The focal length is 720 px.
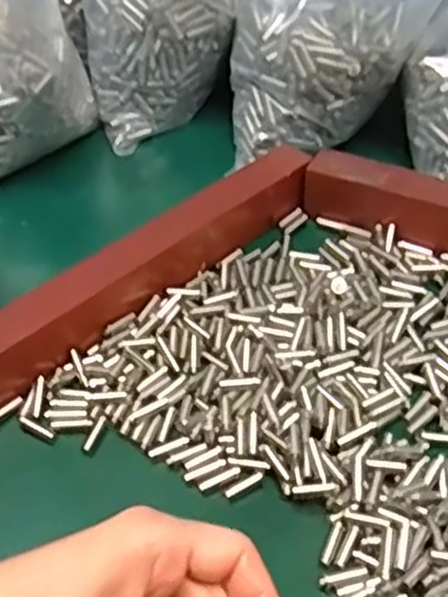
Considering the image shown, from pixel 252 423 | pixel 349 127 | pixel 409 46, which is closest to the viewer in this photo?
pixel 252 423

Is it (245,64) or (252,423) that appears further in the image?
(245,64)

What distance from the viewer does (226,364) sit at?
37.8 centimetres

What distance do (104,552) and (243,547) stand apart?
0.166 ft

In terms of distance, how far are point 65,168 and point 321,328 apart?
24.5 centimetres

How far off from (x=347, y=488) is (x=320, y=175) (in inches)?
8.35

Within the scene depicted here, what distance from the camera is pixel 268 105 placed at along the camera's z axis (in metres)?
0.50

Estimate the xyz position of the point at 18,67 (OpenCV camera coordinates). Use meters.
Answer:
(-0.131, -0.146, 0.471)

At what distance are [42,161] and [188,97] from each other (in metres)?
0.12

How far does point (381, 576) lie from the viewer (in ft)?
0.96

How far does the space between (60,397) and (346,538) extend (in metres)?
0.16

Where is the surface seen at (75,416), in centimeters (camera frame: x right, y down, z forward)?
(-7.5, 6.0, 35.9)

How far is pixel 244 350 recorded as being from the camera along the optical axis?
15.10 inches

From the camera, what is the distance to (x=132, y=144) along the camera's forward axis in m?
0.54

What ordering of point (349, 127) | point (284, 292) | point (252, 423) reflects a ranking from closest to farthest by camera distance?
point (252, 423)
point (284, 292)
point (349, 127)

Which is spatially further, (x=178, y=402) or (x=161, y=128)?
(x=161, y=128)

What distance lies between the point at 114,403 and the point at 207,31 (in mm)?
279

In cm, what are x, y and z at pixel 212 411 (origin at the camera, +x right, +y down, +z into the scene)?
(-0.6, 5.6, 35.5)

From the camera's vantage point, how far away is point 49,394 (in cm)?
36.8

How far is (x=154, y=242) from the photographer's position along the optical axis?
40.5 centimetres

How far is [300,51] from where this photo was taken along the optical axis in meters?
0.47

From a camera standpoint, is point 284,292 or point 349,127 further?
point 349,127

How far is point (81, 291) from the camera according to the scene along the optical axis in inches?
14.74
